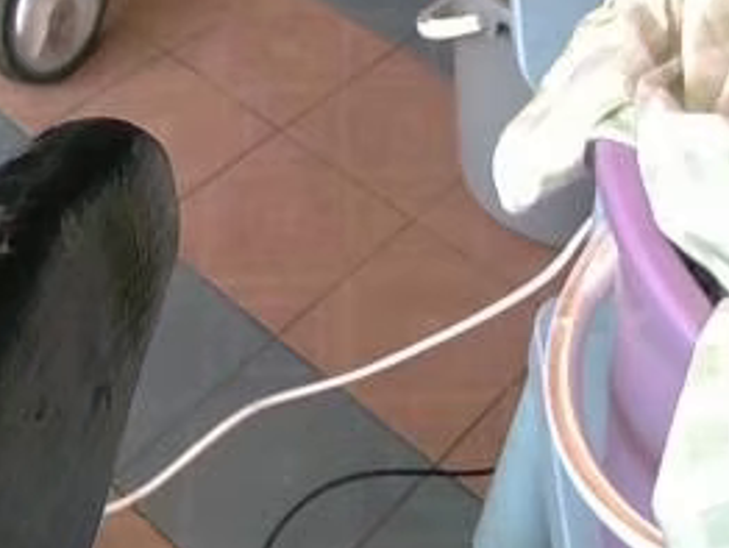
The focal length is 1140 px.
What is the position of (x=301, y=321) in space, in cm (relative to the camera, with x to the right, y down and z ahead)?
(-5.5, 4.1, 105.2)

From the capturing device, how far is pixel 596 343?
474 millimetres

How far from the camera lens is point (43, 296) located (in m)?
0.074

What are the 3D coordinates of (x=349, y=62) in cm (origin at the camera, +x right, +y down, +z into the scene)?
(-1.6, -23.4, 124.0)

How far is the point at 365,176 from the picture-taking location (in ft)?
3.753

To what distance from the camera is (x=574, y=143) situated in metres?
0.384

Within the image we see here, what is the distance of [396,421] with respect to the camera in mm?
998

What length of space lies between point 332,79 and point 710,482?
97.0 centimetres

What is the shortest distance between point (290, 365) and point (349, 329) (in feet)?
0.204

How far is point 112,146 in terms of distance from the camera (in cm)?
9.2

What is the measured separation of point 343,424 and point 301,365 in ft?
0.220

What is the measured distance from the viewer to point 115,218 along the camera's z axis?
89mm

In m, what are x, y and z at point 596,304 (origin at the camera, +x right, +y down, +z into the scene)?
(0.098, 0.012, 0.475)

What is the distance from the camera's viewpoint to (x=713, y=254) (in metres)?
0.331

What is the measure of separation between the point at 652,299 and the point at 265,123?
0.881 m

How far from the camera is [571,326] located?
18.54 inches
